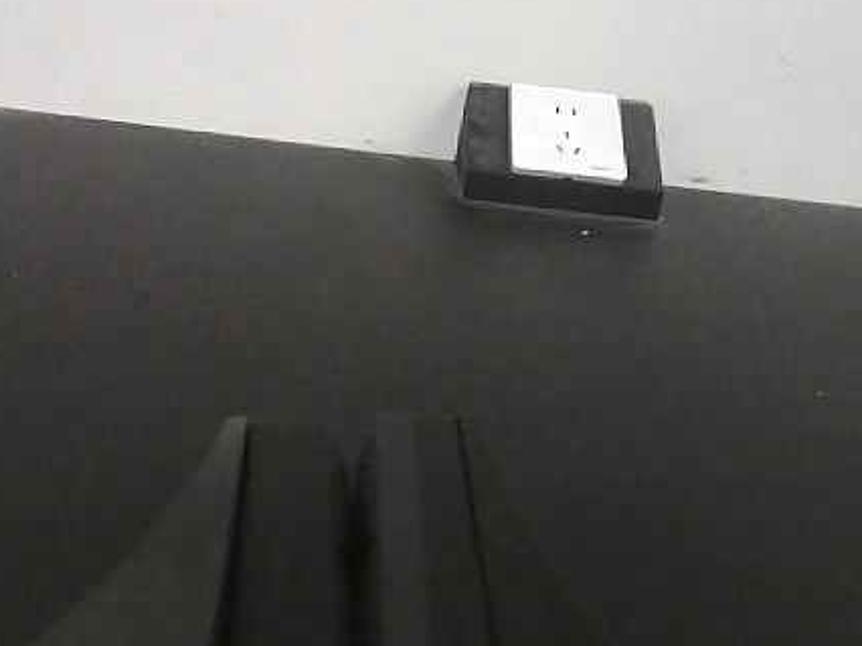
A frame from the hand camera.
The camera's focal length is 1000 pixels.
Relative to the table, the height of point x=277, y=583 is 190 mm.
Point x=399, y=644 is 192 mm above the table.
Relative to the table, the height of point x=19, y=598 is 0 mm.
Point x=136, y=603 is 191 mm above the table.
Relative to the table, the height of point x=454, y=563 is 192 mm.
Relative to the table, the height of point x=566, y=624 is 193 mm.
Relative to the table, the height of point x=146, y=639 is 192 mm.
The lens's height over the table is 253 mm.
